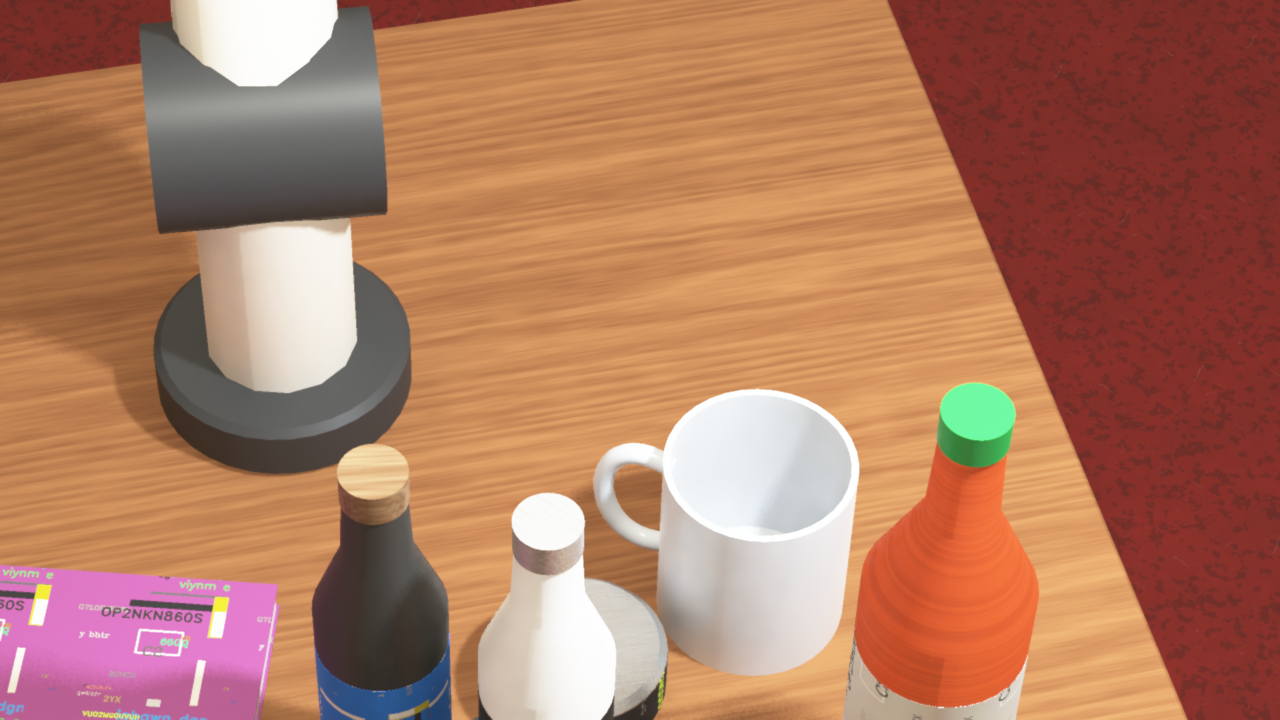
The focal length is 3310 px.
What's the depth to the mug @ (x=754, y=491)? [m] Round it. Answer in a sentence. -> The estimated depth of the mug @ (x=754, y=491) from the camera is 1.6 m.
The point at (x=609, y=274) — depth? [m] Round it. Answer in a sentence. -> The camera is separated from the point at (x=609, y=274) by 1.8 m.
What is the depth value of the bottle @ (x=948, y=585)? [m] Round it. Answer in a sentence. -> In camera coordinates, the bottle @ (x=948, y=585) has a depth of 1.4 m.
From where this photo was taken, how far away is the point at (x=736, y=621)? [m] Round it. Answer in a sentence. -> Relative to the camera, the point at (x=736, y=621) sits at a depth of 1.6 m.
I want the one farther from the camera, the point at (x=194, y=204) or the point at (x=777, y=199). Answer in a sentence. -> Between the point at (x=194, y=204) and the point at (x=777, y=199), the one lying at greater depth is the point at (x=777, y=199).
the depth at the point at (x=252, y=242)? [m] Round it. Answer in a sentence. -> Relative to the camera, the point at (x=252, y=242) sits at a depth of 1.6 m.
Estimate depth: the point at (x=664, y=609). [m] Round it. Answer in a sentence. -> The camera is separated from the point at (x=664, y=609) by 1.6 m.
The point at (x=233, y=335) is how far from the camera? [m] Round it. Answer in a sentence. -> Along the camera's viewing axis, the point at (x=233, y=335) is 1.6 m out.
